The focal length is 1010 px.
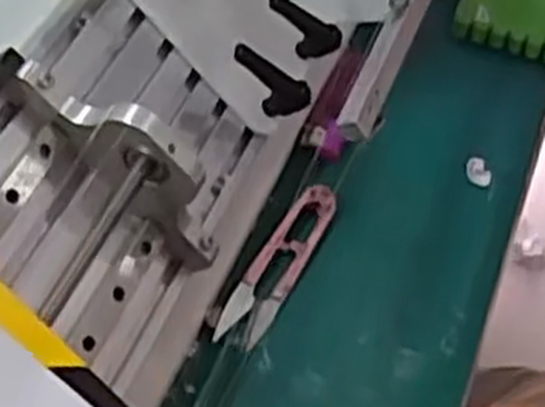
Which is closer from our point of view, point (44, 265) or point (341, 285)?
point (44, 265)

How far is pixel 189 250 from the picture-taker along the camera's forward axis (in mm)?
438

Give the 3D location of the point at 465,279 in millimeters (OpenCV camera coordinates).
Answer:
(96, 38, 512)

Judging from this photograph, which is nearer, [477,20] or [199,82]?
[199,82]

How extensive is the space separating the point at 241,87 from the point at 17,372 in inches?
7.90

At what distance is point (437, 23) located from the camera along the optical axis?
0.62 m

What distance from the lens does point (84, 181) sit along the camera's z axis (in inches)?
16.51

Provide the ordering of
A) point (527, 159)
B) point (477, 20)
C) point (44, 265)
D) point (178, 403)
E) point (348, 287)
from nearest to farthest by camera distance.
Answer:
point (44, 265)
point (178, 403)
point (348, 287)
point (527, 159)
point (477, 20)

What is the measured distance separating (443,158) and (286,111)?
0.371 feet

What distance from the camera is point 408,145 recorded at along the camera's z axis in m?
0.56

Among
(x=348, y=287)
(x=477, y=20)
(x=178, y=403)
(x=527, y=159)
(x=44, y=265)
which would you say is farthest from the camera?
(x=477, y=20)

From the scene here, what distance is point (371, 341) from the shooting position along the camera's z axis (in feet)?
1.59

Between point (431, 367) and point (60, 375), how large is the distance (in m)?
0.20

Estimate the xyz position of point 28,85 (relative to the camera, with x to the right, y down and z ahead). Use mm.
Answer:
(-97, -47, 395)

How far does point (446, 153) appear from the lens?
56.4 centimetres

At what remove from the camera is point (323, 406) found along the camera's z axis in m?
0.46

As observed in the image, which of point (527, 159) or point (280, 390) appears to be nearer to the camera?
point (280, 390)

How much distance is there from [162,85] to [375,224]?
0.14m

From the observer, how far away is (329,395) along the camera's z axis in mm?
466

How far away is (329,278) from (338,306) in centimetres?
1.6

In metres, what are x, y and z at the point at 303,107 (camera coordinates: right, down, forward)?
(0.015, -0.047, 0.489)

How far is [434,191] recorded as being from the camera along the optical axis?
21.58 inches

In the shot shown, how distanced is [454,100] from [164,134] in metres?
0.24
